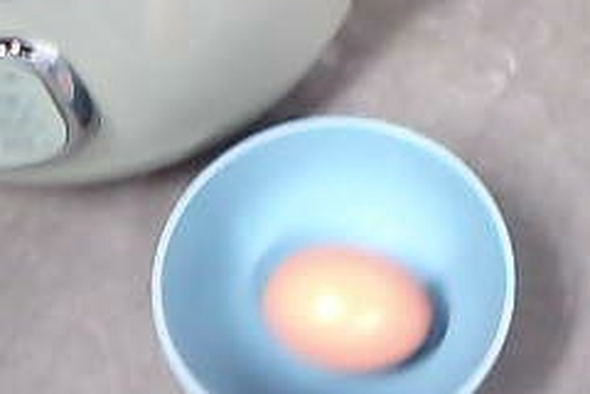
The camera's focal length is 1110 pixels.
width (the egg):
0.058 m.
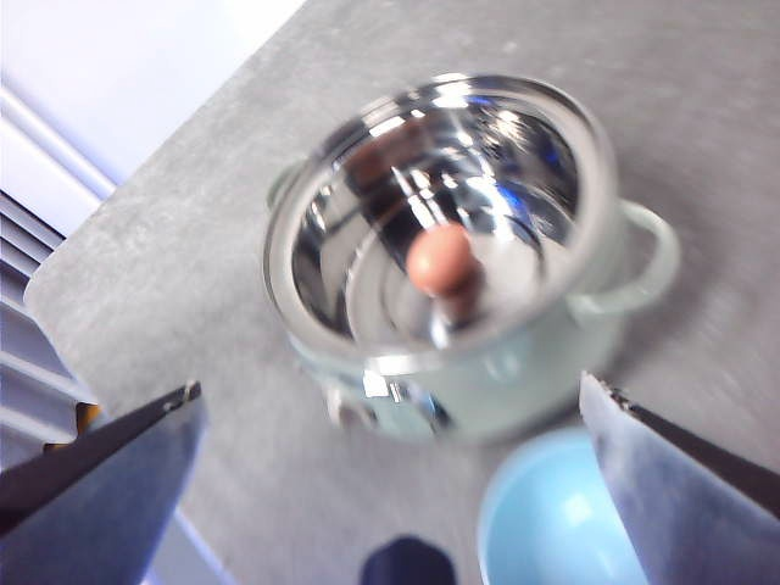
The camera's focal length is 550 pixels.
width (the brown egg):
0.049 m.
